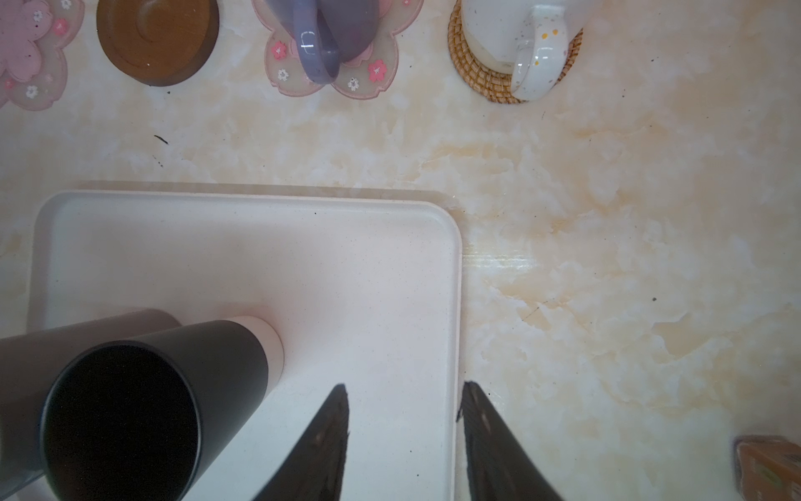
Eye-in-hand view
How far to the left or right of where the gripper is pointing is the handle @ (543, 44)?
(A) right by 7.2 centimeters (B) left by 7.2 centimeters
A
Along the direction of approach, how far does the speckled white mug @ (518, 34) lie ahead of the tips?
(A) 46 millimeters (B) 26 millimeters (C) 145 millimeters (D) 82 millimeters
C
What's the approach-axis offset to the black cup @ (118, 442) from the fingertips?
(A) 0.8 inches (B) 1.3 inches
B
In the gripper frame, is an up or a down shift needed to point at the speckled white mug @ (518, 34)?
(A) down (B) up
B
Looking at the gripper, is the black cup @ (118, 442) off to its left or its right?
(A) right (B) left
B
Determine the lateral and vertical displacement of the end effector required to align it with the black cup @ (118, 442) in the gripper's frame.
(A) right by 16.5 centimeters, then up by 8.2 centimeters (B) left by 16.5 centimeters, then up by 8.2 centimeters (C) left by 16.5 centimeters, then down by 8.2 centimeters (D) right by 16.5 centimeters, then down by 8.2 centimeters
C
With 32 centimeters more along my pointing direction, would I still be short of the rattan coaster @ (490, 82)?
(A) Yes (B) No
B
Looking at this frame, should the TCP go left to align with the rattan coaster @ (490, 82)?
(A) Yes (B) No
B
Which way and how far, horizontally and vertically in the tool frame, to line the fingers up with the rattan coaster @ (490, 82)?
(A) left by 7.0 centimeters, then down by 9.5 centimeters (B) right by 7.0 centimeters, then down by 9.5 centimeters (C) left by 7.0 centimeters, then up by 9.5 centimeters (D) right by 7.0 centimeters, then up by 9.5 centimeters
D
